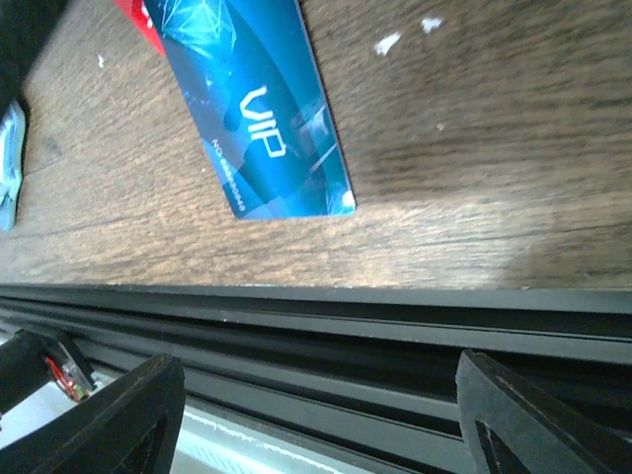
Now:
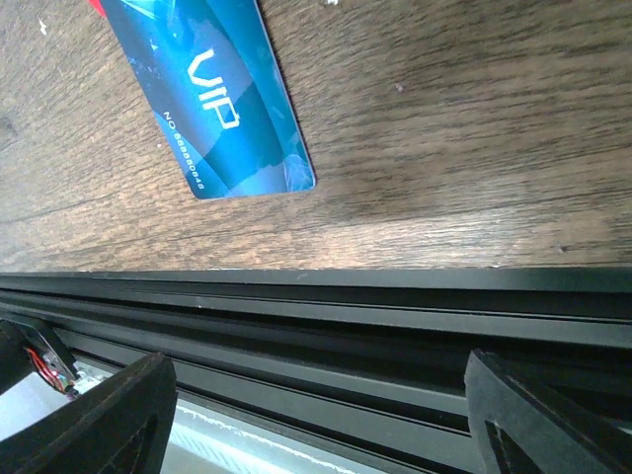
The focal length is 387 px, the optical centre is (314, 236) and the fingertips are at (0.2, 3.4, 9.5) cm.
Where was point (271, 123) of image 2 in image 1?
[316, 154]
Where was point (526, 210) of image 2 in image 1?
[555, 238]
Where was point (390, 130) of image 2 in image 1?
[430, 164]
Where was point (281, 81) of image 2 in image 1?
[329, 117]
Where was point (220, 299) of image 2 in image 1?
[246, 314]
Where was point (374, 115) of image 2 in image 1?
[416, 150]
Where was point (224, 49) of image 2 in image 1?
[277, 87]
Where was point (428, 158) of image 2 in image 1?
[463, 190]
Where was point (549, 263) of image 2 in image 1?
[575, 286]
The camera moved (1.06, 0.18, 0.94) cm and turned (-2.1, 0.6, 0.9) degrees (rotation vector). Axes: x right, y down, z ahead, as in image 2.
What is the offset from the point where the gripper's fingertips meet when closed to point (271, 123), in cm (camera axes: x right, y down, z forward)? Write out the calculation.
In image 1: (316, 154)
Lens distortion: small
Corrected for the turn = (316, 154) rotated by (2.1, -0.6, -0.9) degrees = (311, 139)
Disparity in x = 311 − 271 = 40 px
Pixels from centre = 311 − 314 = -3 px
Depth = (focal length × move right − pixels from centre × move ahead) ÷ disparity = (387 × 1.06 − (-3) × 0.94) ÷ 40 = (410.22 − (-2.82)) ÷ 40 = 413.04 ÷ 40 = 10.3 cm
Right of the camera = (x − centre x) × depth ÷ focal length = (271 − 314) × 10.3 ÷ 387 = -1.1 cm
Down from the camera = (y − centre y) × depth ÷ focal length = (123 − 236) × 10.3 ÷ 387 = -3.0 cm
From the fingertips = (right, down, depth) − fingertips = (-1.1, -3.0, 10.3) − (0.2, 3.4, 9.5) = (-1.3, -6.4, 0.8) cm
Would closing now pinch that exact spot? no
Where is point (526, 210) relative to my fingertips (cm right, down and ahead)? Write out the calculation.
In image 1: (555, 238)
Lens distortion: small
Corrected for the turn = (555, 238) rotated by (2.1, -0.6, -0.9) degrees = (549, 220)
Disparity in x = 549 − 526 = 23 px
Pixels from centre = 549 − 314 = 235 px
Depth = (focal length × move right − pixels from centre × move ahead) ÷ disparity = (387 × 1.06 − 235 × 0.94) ÷ 23 = (410.22 − 220.9) ÷ 23 = 189.32 ÷ 23 = 8.2 cm
Right of the camera = (x − centre x) × depth ÷ focal length = (526 − 314) × 8.2 ÷ 387 = 4.5 cm
Down from the camera = (y − centre y) × depth ÷ focal length = (210 − 236) × 8.2 ÷ 387 = -0.6 cm
From the fingertips = (right, down, depth) − fingertips = (4.5, -0.6, 8.2) − (0.2, 3.4, 9.5) = (4.3, -4.0, -1.3) cm
Would closing now pinch that exact spot? no
